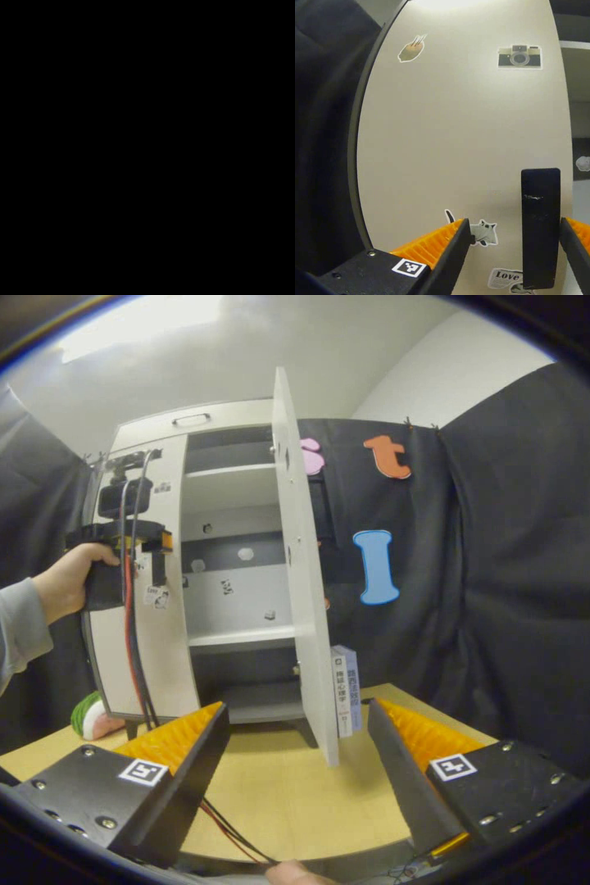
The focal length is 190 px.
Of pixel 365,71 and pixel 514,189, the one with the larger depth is pixel 365,71.
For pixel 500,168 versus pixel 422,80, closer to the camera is pixel 500,168.
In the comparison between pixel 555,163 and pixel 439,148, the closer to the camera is pixel 555,163.
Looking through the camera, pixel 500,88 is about 167 millimetres away.
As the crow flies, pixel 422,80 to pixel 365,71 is 109 millimetres.
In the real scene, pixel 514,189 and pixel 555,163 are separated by 45 millimetres, point to point.
